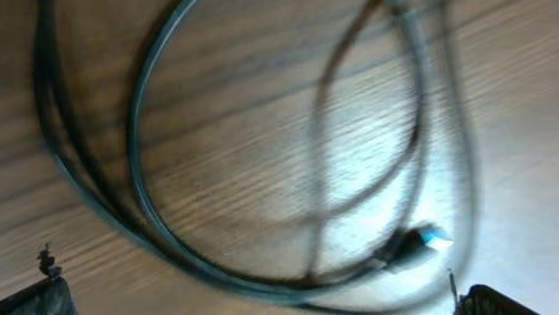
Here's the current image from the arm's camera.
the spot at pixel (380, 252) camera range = 17.1 centimetres
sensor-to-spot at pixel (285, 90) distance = 13.4 centimetres
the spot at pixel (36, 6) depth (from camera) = 10.3 centimetres
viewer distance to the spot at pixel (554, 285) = 22.5 centimetres
